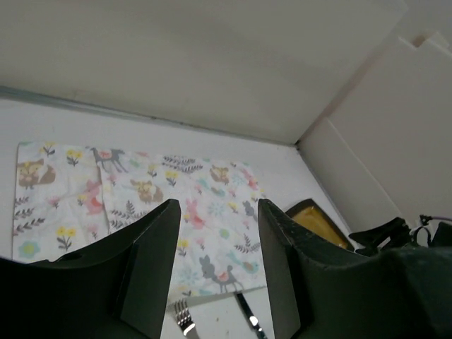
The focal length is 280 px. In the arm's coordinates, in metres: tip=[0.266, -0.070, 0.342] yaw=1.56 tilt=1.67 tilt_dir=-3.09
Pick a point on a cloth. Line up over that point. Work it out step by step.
Cloth: at (79, 193)
Where the gripper would land: below the picture
Gap right in the picture ≈ -0.099 m
Gap up in the picture ≈ 0.228 m
Picture right, in the arm's axes = (cos(yaw), sin(yaw)) = (cos(1.56), sin(1.56)) = (0.011, 1.000)
Picture up, in the arm's axes = (-sin(yaw), cos(yaw)) = (-1.000, 0.011)
Move = gap right × picture right + gap up × picture up = -0.099 × (0.011, 1.000) + 0.228 × (-1.000, 0.011) = (-0.229, -0.096) m
Target = tip + move = (0.266, -0.070) + (-0.229, -0.096) = (0.037, -0.166) m
Length of the move = √((-0.229)² + (-0.096)²) = 0.248 m
Lined up before moving (within 0.02 m)? 0.248 ≥ 0.02, so no
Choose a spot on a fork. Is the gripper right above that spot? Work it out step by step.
Fork: at (184, 320)
Where the gripper would land: below the picture
Gap right in the picture ≈ 0.126 m
Gap up in the picture ≈ 0.055 m
Picture right, in the arm's axes = (cos(yaw), sin(yaw)) = (cos(1.56), sin(1.56)) = (0.011, 1.000)
Picture up, in the arm's axes = (-sin(yaw), cos(yaw)) = (-1.000, 0.011)
Move = gap right × picture right + gap up × picture up = 0.126 × (0.011, 1.000) + 0.055 × (-1.000, 0.011) = (-0.054, 0.127) m
Target = tip + move = (0.266, -0.070) + (-0.054, 0.127) = (0.212, 0.057) m
Length of the move = √((-0.054)² + 0.127²) = 0.138 m
Lined up (within 0.02 m)? 0.138 ≥ 0.02, so no
